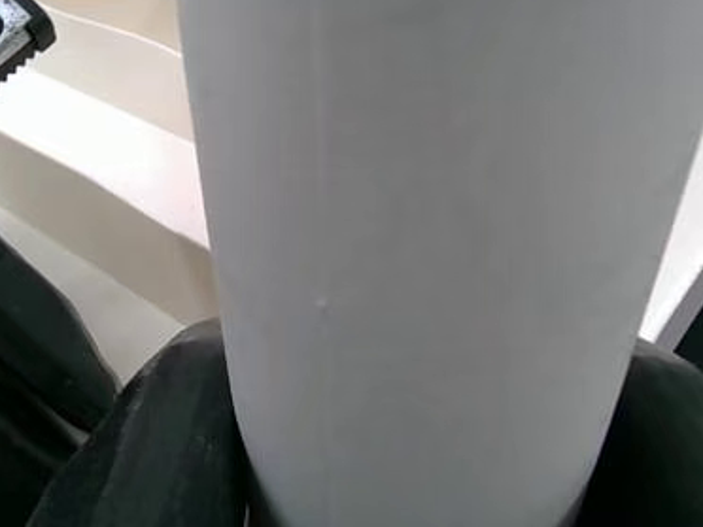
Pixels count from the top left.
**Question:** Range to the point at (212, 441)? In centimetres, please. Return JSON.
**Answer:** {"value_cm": 6}

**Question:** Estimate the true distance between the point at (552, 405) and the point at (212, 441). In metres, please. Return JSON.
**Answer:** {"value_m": 0.03}

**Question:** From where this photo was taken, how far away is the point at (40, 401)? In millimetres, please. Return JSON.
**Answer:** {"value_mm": 131}

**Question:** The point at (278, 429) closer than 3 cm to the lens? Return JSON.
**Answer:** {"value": false}

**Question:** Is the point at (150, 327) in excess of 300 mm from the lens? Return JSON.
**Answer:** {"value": false}

